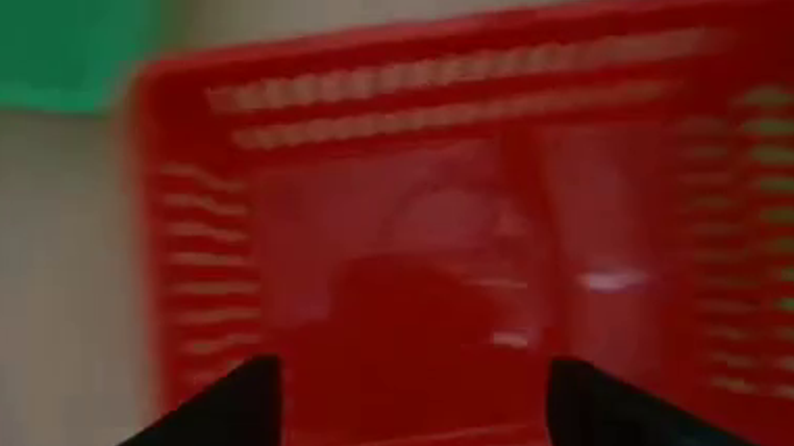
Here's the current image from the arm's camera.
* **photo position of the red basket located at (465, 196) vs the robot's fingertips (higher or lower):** higher
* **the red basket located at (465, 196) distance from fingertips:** 4 inches
